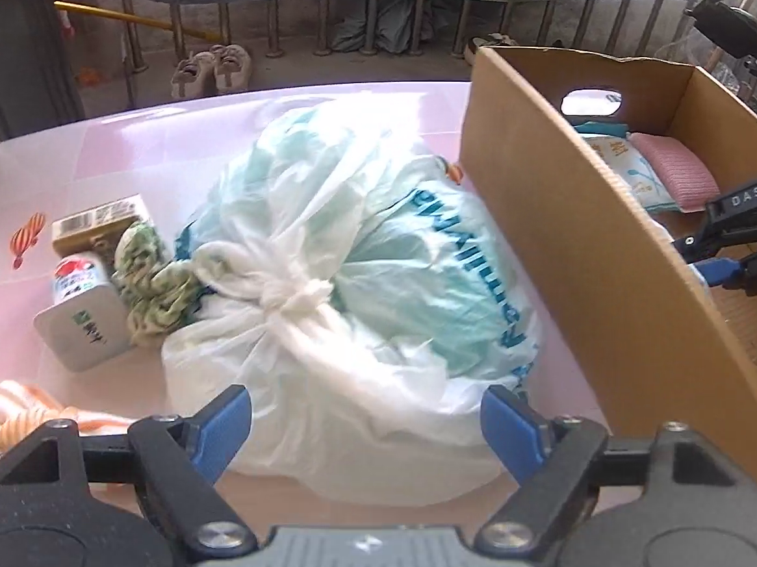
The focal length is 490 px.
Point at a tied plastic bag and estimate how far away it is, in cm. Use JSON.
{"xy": [366, 310], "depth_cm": 24.2}
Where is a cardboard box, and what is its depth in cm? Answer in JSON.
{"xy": [745, 369], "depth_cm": 17.1}
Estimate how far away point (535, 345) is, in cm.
25.8
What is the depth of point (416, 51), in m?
1.44
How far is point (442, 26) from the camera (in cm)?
140.7
